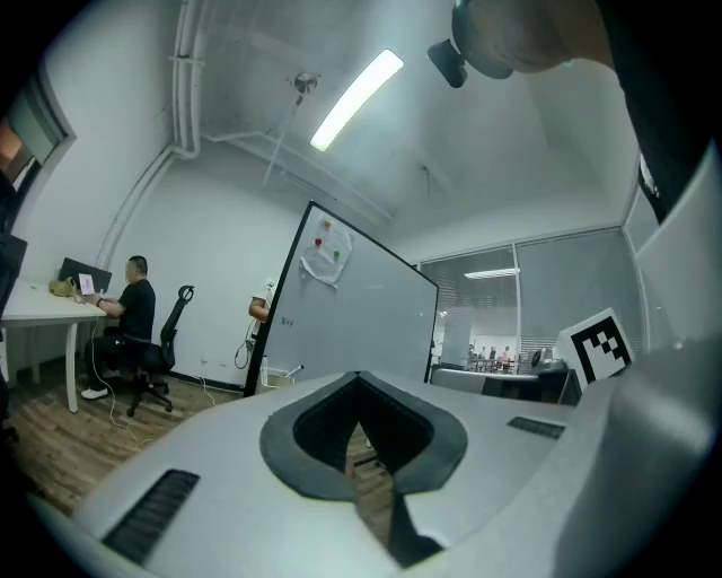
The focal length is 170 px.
1. Could you estimate how far the spot at pixel x=337, y=322 is from the camera? Use a full sentence.
The depth of the spot at pixel x=337, y=322 is 0.74 m.
2. What's the camera's distance to the spot at pixel x=470, y=159? Use a full sentence.
The range from the camera to the spot at pixel x=470, y=159 is 1.76 m.
3. The spot at pixel x=472, y=148 is how far from the camera? Use a full sentence.
The camera sees the spot at pixel x=472, y=148 at a depth of 1.61 m.
4. camera to the spot at pixel x=318, y=330 longer than camera to the spot at pixel x=203, y=224? Answer yes or no.
no
5. The spot at pixel x=258, y=269 is less than 1 m from camera, true? Answer yes or no.
no
6. How much distance separates the camera from the spot at pixel x=452, y=261? Use a full sentence.
From where the picture was taken, the spot at pixel x=452, y=261 is about 2.07 m away.
